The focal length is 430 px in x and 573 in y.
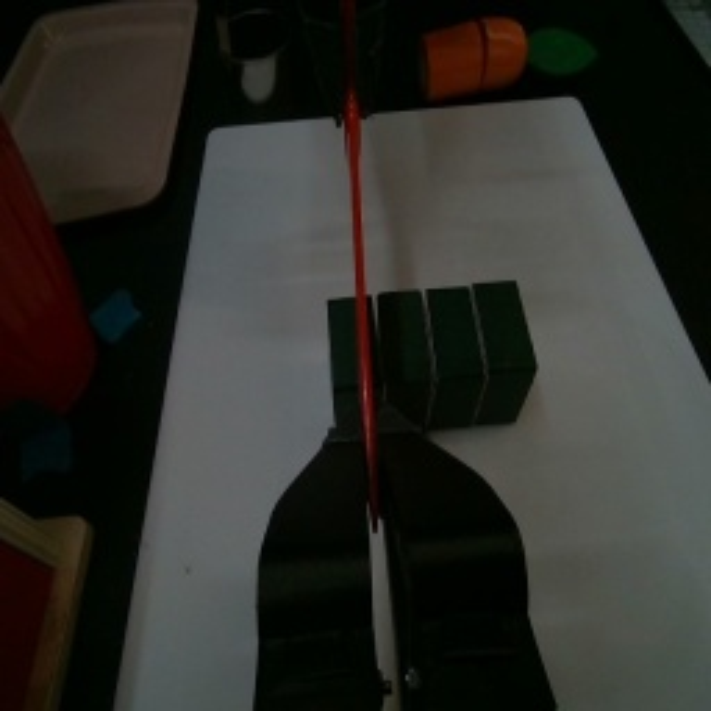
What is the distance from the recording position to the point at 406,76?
0.34m

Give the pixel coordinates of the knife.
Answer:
(356,251)

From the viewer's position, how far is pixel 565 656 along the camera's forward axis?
152 millimetres

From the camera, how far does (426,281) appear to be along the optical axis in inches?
9.47

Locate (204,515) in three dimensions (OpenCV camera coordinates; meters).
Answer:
(-0.067, 0.052, 0.185)

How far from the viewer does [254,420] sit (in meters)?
0.20

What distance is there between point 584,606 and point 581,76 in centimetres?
30.7

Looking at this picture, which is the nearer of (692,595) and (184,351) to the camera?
(692,595)

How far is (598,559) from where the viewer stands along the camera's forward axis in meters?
0.17

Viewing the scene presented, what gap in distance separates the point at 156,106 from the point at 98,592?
0.893 feet

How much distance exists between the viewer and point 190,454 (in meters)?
0.20

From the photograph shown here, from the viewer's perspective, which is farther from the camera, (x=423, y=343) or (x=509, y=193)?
(x=509, y=193)

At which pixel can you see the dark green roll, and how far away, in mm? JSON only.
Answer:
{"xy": [445, 356], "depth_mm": 169}

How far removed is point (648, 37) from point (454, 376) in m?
0.35

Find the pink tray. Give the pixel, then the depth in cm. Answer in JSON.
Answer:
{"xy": [98, 101], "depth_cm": 33.5}

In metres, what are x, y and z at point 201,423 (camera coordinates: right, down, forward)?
(-0.075, 0.024, 0.206)

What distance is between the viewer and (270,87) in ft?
1.08

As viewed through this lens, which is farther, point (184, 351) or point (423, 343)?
point (184, 351)

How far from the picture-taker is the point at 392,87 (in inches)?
13.29

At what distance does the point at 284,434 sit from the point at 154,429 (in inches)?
2.54
